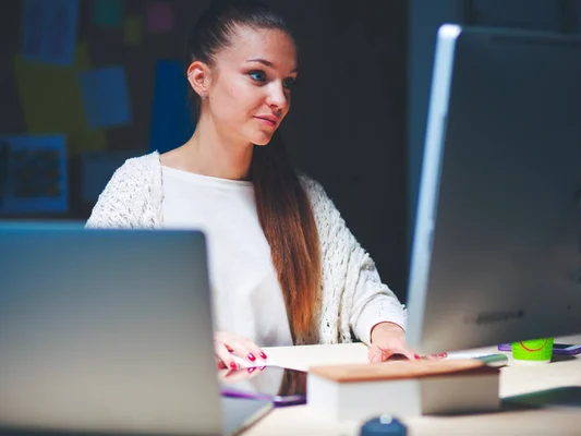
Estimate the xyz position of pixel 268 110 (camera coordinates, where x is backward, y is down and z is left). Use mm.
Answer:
(-1818, -230, 47)

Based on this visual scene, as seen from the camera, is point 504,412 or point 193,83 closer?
point 504,412

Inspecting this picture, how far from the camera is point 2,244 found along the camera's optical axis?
0.84 meters

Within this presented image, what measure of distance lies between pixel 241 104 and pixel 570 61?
3.08ft

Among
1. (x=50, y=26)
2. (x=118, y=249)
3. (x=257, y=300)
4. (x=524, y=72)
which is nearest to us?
(x=118, y=249)

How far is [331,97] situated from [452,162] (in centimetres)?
218

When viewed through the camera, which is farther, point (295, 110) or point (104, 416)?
point (295, 110)

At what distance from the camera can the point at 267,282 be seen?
1.86 meters

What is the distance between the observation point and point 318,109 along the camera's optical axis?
10.0 ft

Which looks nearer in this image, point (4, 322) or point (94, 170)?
point (4, 322)

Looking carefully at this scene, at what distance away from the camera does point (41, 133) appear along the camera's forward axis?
286 cm

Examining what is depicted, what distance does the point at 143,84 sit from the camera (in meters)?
2.90

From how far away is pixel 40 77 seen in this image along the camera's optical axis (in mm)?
2859

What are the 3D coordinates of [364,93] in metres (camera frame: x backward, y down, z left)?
(-3.11, -0.46, -0.27)

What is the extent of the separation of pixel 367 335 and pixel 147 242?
0.91 meters

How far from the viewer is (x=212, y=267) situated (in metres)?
1.84

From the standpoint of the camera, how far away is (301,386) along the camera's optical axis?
1.14 metres

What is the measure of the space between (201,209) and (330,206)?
0.32 metres

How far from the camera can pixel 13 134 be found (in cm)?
285

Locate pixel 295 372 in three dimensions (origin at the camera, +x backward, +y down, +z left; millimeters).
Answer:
(-1246, 226, -8)

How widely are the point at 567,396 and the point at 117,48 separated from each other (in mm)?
2166

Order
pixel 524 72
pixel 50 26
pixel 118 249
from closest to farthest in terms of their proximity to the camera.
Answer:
pixel 118 249
pixel 524 72
pixel 50 26

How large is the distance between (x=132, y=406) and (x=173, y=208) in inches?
41.1
